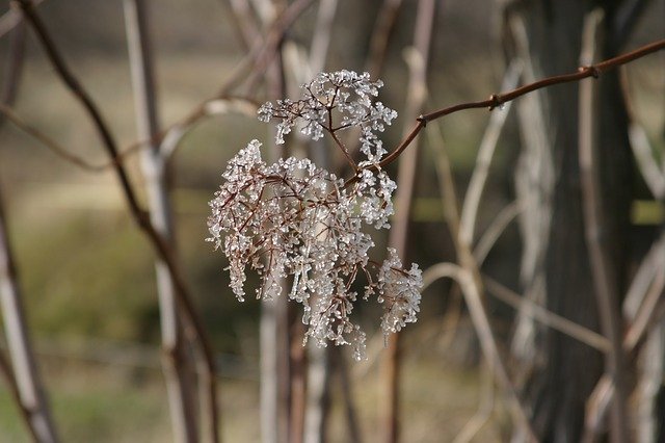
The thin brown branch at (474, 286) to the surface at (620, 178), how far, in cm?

About 17.7 cm

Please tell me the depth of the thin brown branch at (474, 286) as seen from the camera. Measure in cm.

About 79.7 cm

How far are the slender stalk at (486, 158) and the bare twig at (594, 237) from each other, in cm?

About 11.9 cm

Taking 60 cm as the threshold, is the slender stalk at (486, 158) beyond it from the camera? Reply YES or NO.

YES

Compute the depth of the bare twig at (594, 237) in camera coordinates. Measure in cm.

About 76.6 cm

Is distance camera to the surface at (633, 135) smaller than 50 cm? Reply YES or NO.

NO

